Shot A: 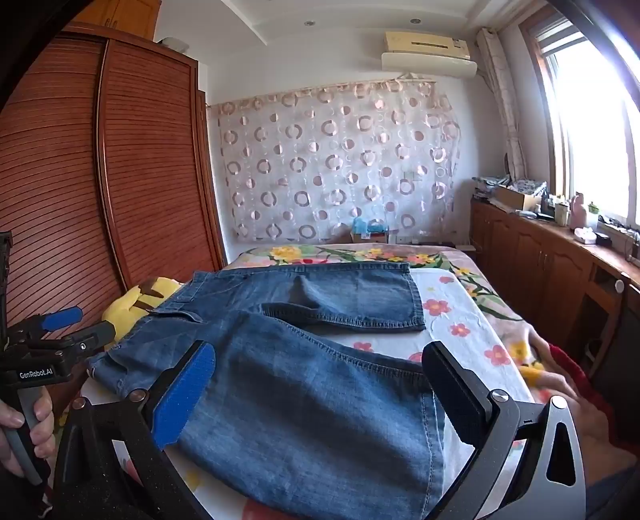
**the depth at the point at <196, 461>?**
About 14.8 centimetres.

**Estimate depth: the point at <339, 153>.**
About 189.8 centimetres.

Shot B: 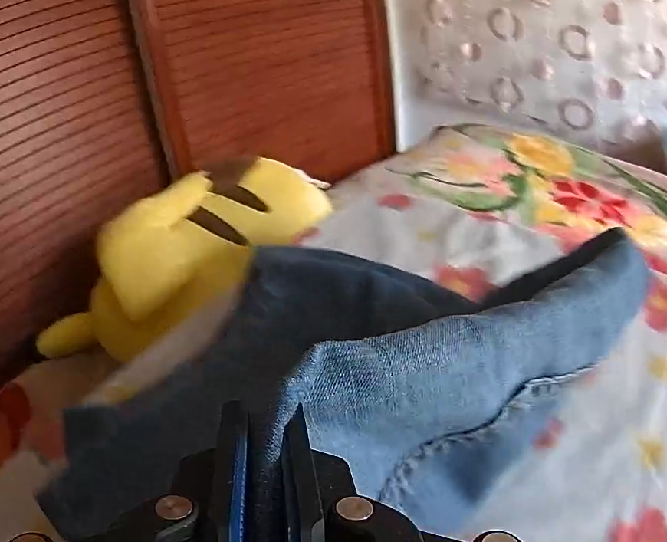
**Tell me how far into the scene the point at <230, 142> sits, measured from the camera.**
About 87.9 centimetres.

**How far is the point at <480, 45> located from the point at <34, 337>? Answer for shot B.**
About 195.0 centimetres.

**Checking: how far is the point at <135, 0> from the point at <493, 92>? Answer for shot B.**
About 167.9 centimetres.

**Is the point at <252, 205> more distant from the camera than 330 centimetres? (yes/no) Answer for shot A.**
No.

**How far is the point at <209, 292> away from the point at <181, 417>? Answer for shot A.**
About 43.9 centimetres.

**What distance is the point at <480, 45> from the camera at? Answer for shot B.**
About 183.4 centimetres.

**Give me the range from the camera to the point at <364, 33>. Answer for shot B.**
About 111.0 centimetres.

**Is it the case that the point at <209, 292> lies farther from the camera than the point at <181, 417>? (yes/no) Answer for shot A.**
Yes.

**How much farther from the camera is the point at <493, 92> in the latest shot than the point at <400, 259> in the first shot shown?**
65.2 centimetres.

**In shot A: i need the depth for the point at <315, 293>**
About 42.8 centimetres.

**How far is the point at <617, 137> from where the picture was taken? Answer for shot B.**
About 165.6 centimetres.

